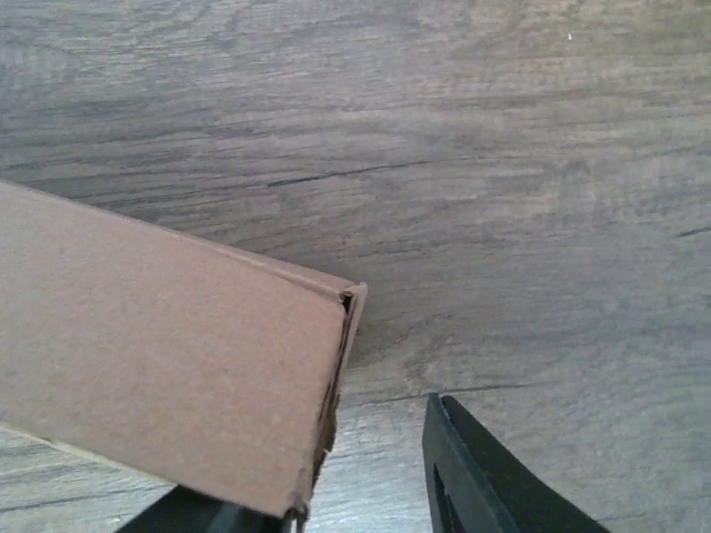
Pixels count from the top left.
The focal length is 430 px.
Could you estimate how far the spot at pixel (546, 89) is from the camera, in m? 0.211 m
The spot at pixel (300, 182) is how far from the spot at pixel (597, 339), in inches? 5.9 in
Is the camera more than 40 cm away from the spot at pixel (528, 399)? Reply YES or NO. NO
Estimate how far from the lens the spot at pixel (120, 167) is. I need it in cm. 20.0 cm
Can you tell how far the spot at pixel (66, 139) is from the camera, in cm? 20.2 cm
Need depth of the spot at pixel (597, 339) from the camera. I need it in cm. 19.1 cm
